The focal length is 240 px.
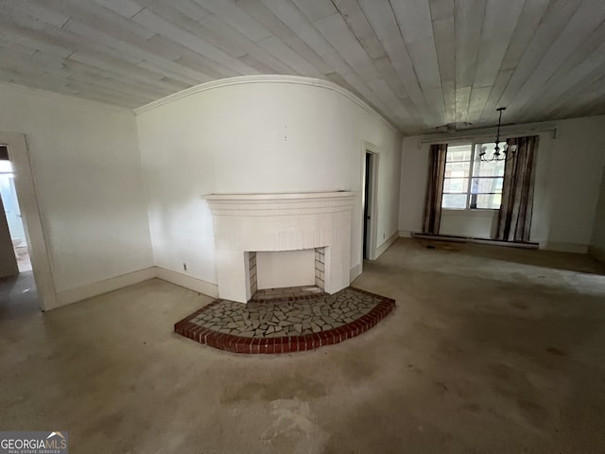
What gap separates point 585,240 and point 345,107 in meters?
5.64

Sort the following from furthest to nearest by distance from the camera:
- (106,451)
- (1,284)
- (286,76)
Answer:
(1,284) → (286,76) → (106,451)

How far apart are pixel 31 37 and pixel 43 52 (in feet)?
0.85

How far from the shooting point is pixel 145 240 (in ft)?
12.1

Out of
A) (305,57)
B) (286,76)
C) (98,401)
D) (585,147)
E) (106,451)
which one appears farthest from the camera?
(585,147)

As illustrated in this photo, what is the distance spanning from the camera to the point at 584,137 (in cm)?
447

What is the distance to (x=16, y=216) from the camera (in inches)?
224

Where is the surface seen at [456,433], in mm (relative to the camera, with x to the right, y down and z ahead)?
(884, 1189, 1357)

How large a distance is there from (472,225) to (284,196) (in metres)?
5.28

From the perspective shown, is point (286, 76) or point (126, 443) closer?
point (126, 443)

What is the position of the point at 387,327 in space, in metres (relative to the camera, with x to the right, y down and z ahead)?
(0.86, 1.02, 2.39)

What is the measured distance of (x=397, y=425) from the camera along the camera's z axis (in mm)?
1413

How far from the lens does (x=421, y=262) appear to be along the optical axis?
14.4 ft

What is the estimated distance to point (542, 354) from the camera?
2.00 m

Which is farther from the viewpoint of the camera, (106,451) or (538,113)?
(538,113)

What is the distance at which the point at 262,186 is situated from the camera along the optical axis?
261 centimetres

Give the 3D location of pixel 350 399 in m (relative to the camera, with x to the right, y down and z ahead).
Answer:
(0.32, 1.16, 1.59)

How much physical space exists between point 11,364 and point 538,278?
619 centimetres

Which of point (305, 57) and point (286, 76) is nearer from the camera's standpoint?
point (305, 57)

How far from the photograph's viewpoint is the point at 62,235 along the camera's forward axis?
2928 millimetres

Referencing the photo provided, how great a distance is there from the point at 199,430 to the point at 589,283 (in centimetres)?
508

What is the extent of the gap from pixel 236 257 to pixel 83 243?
2.14m

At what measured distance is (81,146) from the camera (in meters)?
3.01
